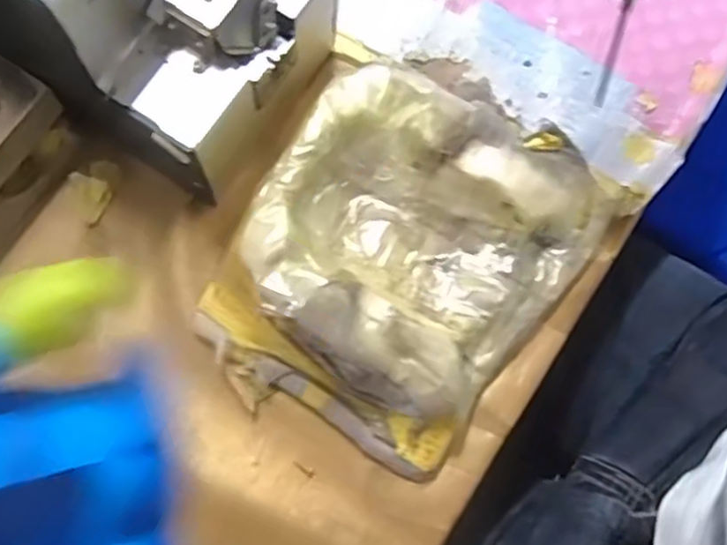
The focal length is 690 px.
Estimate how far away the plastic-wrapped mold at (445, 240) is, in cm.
37.0
